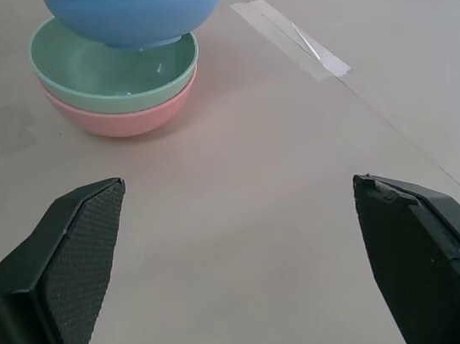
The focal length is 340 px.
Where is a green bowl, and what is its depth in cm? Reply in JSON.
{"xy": [96, 77], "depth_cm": 30.9}
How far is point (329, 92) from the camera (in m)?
0.374
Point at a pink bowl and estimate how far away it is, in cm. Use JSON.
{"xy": [116, 125], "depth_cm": 25.1}
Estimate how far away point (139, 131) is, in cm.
26.5
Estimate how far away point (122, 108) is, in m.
0.238
